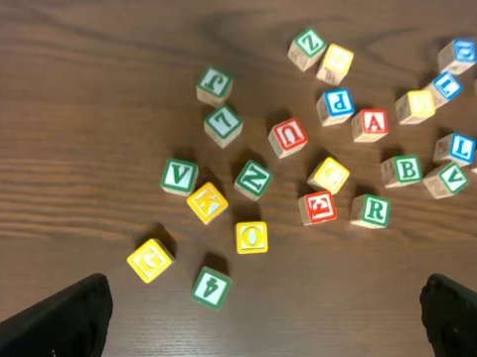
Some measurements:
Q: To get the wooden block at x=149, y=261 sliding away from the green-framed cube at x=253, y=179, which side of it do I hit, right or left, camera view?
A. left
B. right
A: B. right
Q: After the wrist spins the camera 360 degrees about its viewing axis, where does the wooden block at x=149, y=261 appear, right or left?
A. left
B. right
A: A. left
